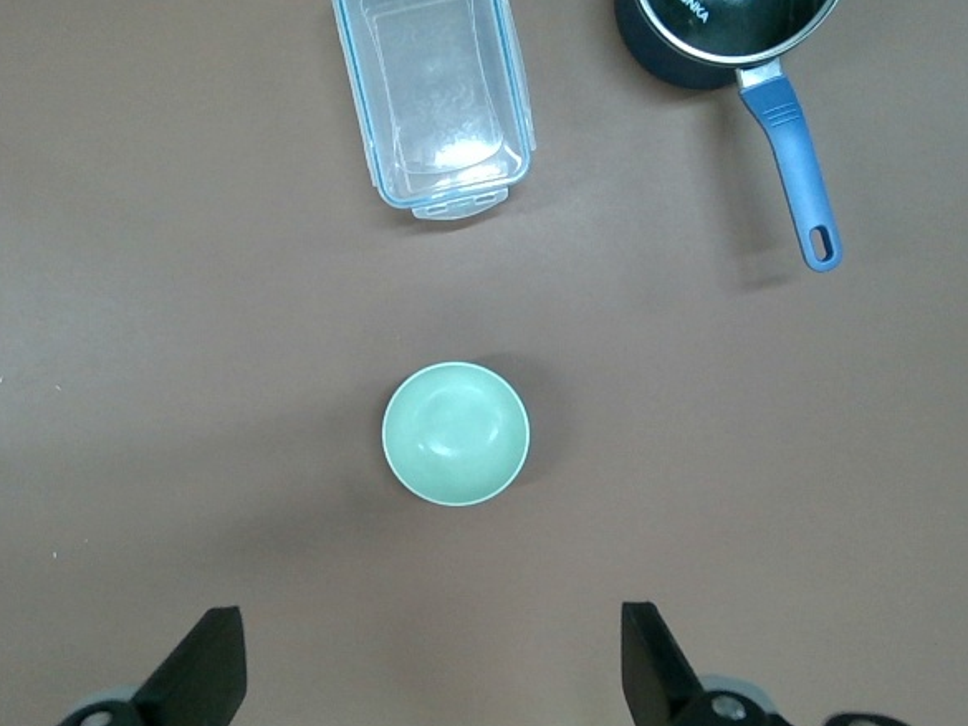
the depth at the green bowl? Round it.

61 cm

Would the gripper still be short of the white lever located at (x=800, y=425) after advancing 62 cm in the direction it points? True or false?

This photo doesn't show any white lever.

